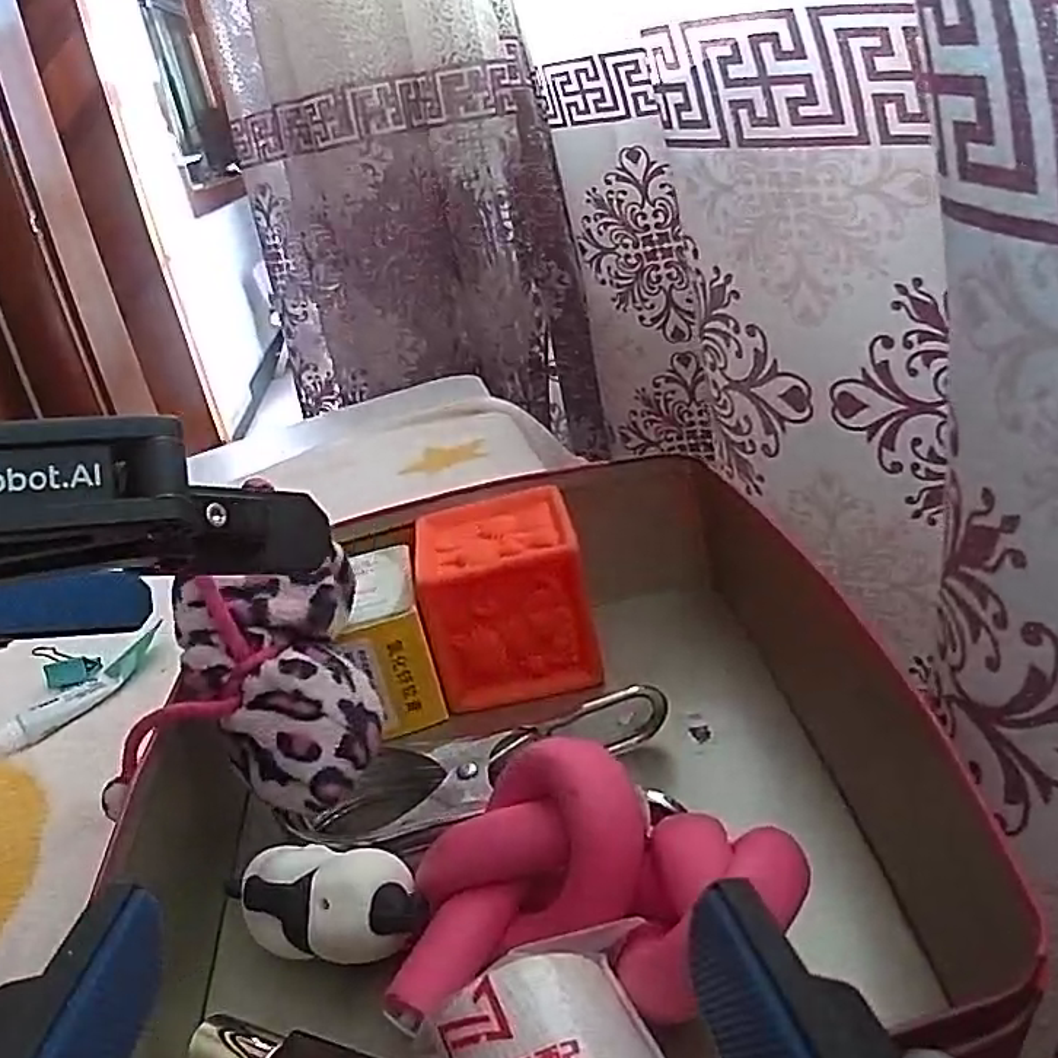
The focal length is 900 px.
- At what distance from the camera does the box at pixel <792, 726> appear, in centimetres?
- 24.9cm.
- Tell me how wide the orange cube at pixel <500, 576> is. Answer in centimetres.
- 5.2cm.
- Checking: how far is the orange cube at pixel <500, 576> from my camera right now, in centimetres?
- 27.3cm.
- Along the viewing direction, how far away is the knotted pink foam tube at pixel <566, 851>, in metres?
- 0.184m.
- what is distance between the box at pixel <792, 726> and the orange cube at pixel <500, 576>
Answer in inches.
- 3.9in.
